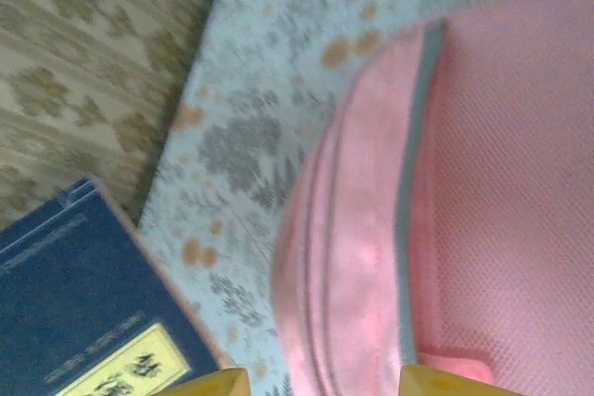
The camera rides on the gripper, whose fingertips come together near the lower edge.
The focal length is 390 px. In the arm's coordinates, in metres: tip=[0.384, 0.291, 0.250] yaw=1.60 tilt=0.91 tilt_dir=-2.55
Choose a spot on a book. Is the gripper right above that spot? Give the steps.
Book: at (100, 334)
Spot straight below the gripper: (508, 359)
Offset right in the picture ≈ -0.154 m
Offset up in the picture ≈ 0.018 m
Picture right, in the arm's axes = (cos(yaw), sin(yaw)) = (cos(1.60), sin(1.60)) = (-0.029, 1.000)
Picture up, in the arm's axes = (-sin(yaw), cos(yaw)) = (-1.000, -0.029)
Move = offset right · picture right + offset up · picture up = -0.154 · (-0.029, 1.000) + 0.018 · (-1.000, -0.029) = (-0.014, -0.155) m
Target = tip + move = (0.384, 0.291) + (-0.014, -0.155) = (0.370, 0.136) m
Length of the move = √((-0.014)² + (-0.155)²) = 0.156 m
Lined up (within 0.02 m)? 0.156 ≥ 0.02, so no
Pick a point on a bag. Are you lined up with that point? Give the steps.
Bag: at (456, 237)
Spot straight below the gripper: (508, 359)
Offset right in the picture ≈ 0.013 m (as if seen from straight overhead; perspective puts the point's pixel left of the landing spot)
Offset up in the picture ≈ 0.056 m
Picture right, in the arm's axes = (cos(yaw), sin(yaw)) = (cos(1.60), sin(1.60)) = (-0.029, 1.000)
Picture up, in the arm's axes = (-sin(yaw), cos(yaw)) = (-1.000, -0.029)
Move = offset right · picture right + offset up · picture up = 0.013 · (-0.029, 1.000) + 0.056 · (-1.000, -0.029) = (-0.056, 0.011) m
Target = tip + move = (0.384, 0.291) + (-0.056, 0.011) = (0.328, 0.302) m
Length of the move = √((-0.056)² + 0.011²) = 0.057 m
Lined up (within 0.02 m)? 0.057 ≥ 0.02, so no
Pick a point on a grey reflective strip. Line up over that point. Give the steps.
Grey reflective strip: at (434, 32)
Spot straight below the gripper: (508, 359)
Offset right in the picture ≈ 0.015 m (as if seen from straight overhead; perspective puts the point's pixel left of the landing spot)
Offset up in the picture ≈ 0.170 m
Picture right, in the arm's axes = (cos(yaw), sin(yaw)) = (cos(1.60), sin(1.60)) = (-0.029, 1.000)
Picture up, in the arm's axes = (-sin(yaw), cos(yaw)) = (-1.000, -0.029)
Move = offset right · picture right + offset up · picture up = 0.015 · (-0.029, 1.000) + 0.170 · (-1.000, -0.029) = (-0.170, 0.010) m
Target = tip + move = (0.384, 0.291) + (-0.170, 0.010) = (0.214, 0.301) m
Length of the move = √((-0.170)² + 0.010²) = 0.170 m
Lined up already (within 0.02 m)? 0.170 ≥ 0.02, so no
